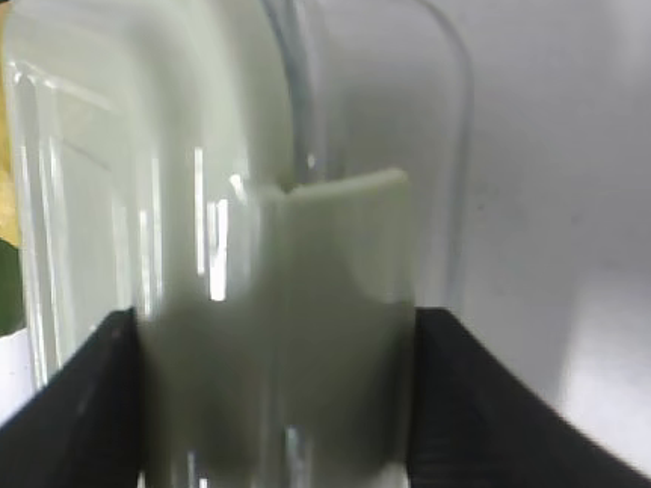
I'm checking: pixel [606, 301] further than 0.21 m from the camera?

no

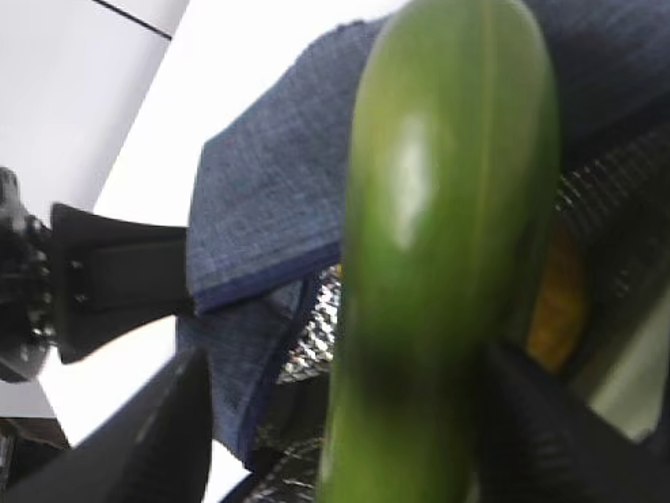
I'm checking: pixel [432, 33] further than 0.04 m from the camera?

yes

